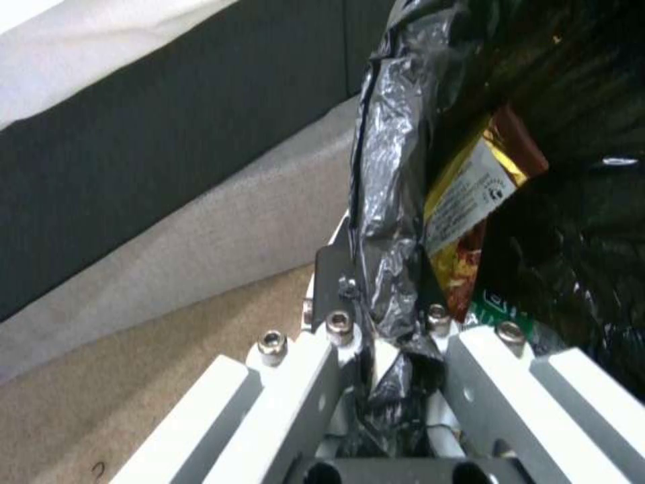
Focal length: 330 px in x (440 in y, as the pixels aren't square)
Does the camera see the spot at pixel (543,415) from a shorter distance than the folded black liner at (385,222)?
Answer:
yes
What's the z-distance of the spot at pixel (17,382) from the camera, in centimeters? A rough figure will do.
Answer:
47
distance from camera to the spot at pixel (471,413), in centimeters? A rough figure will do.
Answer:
9
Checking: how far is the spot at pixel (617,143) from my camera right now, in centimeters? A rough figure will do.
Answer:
19
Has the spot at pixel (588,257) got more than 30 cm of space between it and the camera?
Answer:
no
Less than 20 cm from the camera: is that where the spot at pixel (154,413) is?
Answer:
no
